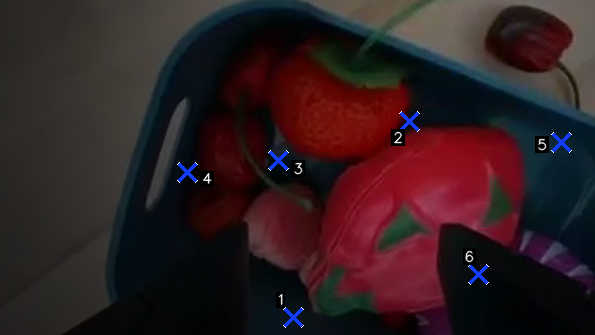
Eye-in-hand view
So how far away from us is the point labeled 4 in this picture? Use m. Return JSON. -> {"estimate_m": 0.166}
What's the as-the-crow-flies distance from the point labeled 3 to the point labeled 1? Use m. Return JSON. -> {"estimate_m": 0.053}
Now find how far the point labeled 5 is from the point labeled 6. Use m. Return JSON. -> {"estimate_m": 0.111}
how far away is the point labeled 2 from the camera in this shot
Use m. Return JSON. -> {"estimate_m": 0.177}
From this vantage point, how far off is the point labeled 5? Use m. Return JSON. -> {"estimate_m": 0.178}
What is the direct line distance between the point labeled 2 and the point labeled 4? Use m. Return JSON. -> {"estimate_m": 0.074}
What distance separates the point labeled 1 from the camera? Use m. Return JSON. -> {"estimate_m": 0.179}
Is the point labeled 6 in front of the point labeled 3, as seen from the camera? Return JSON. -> {"estimate": true}
